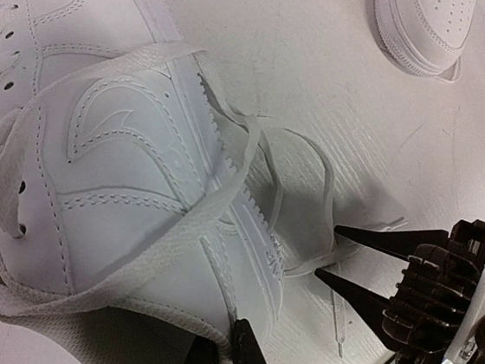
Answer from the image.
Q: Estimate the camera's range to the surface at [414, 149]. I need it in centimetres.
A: Around 21.8 centimetres
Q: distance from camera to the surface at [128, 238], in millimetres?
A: Around 82 millimetres
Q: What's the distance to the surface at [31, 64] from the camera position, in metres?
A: Around 0.112 metres
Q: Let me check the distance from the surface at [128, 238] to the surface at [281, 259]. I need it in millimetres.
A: Around 139 millimetres
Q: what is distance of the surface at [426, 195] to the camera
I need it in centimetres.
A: Around 22.4 centimetres
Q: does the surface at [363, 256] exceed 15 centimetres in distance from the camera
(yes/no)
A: Yes
